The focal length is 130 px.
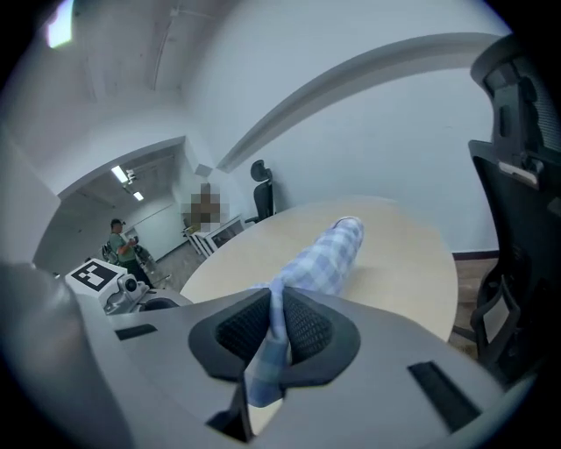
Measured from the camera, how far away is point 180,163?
2681 millimetres

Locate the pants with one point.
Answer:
[329, 259]

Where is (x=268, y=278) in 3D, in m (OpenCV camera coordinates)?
(-0.026, 0.159, 0.359)

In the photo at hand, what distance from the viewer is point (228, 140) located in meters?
1.303

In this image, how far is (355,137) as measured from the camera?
2.400 feet

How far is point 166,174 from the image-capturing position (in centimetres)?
386.9

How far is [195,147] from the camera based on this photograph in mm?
1543

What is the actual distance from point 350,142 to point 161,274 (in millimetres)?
4930

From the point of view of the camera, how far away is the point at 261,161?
110.7cm

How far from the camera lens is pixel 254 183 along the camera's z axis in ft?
5.234

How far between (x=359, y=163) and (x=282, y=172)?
2.318ft

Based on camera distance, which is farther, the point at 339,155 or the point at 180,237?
the point at 180,237

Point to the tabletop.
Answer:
[403,264]

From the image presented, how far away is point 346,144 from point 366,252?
2.762 feet

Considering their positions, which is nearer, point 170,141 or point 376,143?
point 376,143

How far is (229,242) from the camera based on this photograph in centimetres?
82.1

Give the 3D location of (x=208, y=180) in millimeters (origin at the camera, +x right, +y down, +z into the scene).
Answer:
(-1158, -708, 2002)

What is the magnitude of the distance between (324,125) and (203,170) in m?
1.749

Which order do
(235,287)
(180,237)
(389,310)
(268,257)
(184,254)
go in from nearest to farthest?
(389,310) < (235,287) < (268,257) < (184,254) < (180,237)
